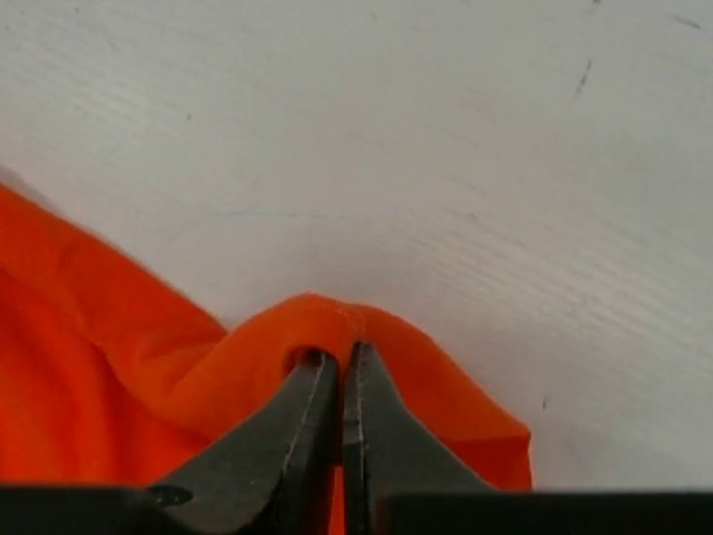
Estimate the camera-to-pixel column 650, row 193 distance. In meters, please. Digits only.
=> 0.252
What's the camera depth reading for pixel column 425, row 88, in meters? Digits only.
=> 0.272
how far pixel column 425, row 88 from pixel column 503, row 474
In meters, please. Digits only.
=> 0.138
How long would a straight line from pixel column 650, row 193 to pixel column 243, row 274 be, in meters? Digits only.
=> 0.147
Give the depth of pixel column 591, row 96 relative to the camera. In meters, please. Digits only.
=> 0.259
